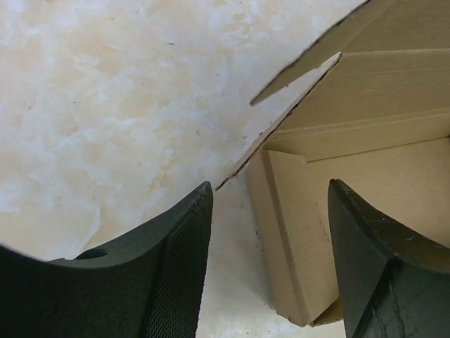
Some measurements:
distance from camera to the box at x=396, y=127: 0.223 metres
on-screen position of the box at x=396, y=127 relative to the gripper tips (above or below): Above
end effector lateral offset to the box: Right by 0.079 metres
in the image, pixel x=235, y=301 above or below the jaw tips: Below
